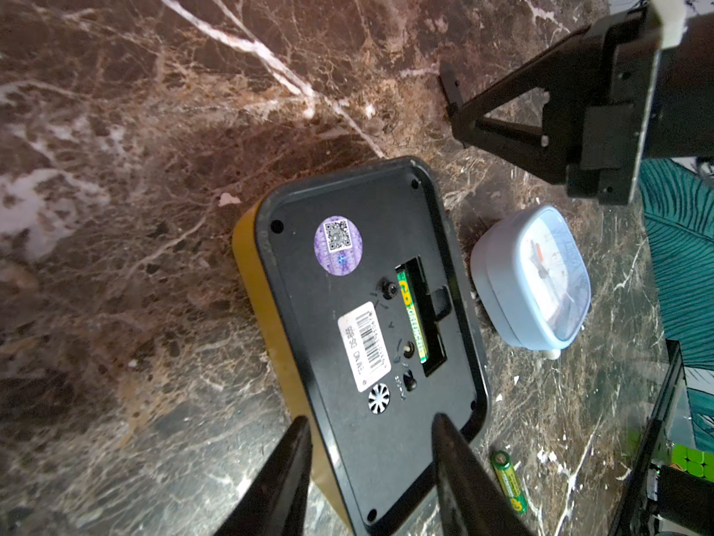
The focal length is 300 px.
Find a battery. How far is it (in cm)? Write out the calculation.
Pixel: (506, 475)
Endpoints: (496, 451), (521, 514)
Size in pixels = sqrt((521 - 496)^2 + (514 - 451)^2) = 68 px
Real size: about 5.1 cm
Depth = focal length * real size / size in pixels = 300 * 5.1 / 68 = 22.5 cm
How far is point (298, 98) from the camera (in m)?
0.158
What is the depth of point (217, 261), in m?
0.131
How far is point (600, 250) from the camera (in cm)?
39.5
